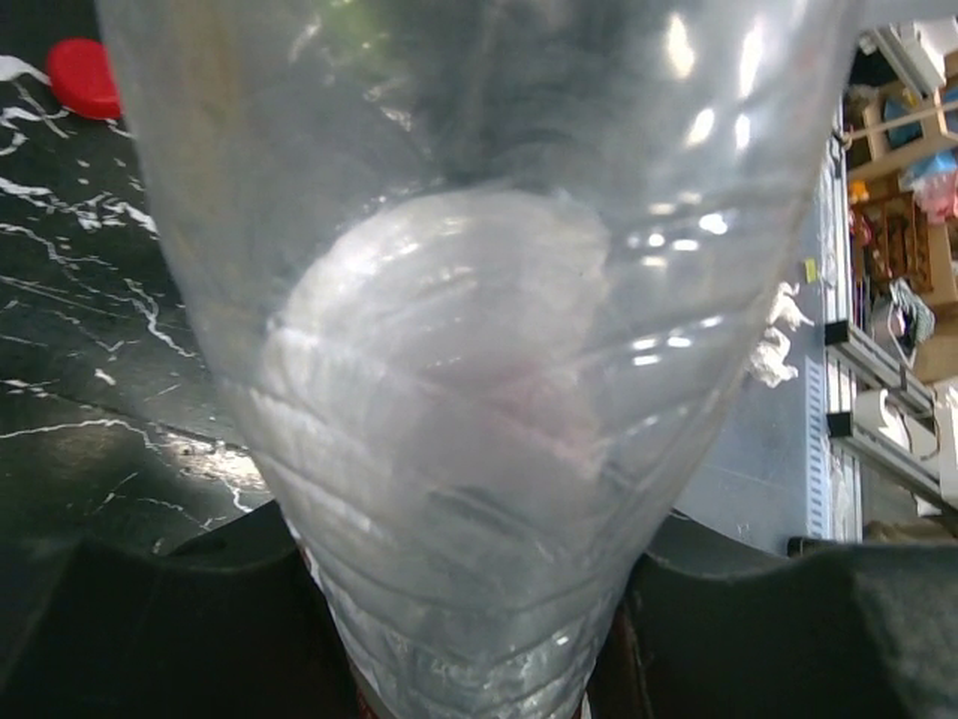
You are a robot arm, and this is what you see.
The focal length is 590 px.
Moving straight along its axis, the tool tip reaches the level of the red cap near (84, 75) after 0.18 meters.
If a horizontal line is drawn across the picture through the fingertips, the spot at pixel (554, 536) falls below it.
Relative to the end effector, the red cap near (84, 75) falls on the left.
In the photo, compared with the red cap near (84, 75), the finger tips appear lower.
